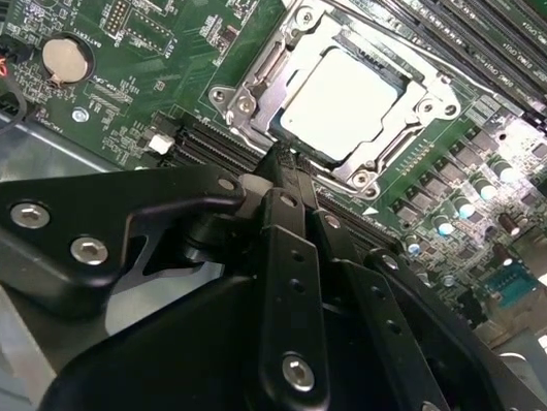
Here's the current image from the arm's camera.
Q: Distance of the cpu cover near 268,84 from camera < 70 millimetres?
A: No
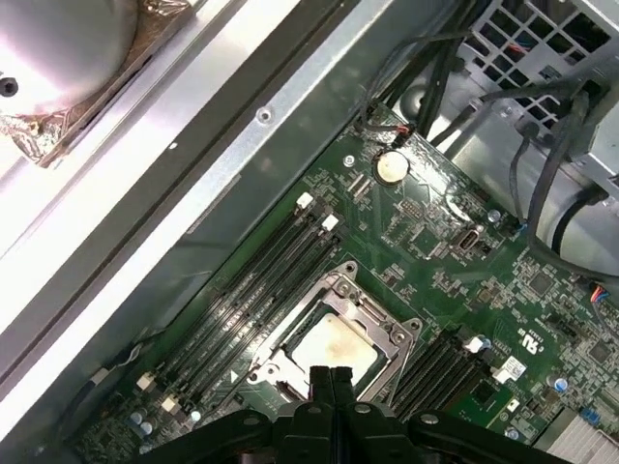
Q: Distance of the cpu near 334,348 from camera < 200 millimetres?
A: No
